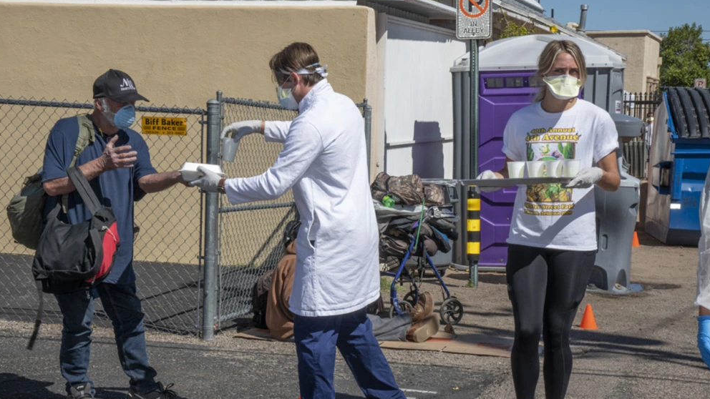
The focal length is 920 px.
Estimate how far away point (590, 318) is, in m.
7.867
